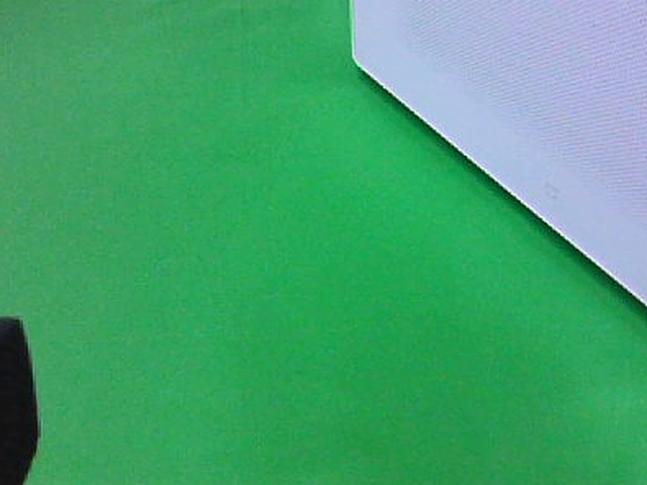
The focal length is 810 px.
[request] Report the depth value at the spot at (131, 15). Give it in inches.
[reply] ~24.2 inches.
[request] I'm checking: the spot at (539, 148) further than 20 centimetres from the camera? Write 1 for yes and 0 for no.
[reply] 1
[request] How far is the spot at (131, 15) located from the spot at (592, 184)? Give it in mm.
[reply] ~381 millimetres.
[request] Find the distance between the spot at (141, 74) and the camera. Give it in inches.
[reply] ~22.5 inches.
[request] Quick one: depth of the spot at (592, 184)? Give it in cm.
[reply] ~40.5 centimetres.
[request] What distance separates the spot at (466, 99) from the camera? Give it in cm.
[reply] ~45.9 centimetres.
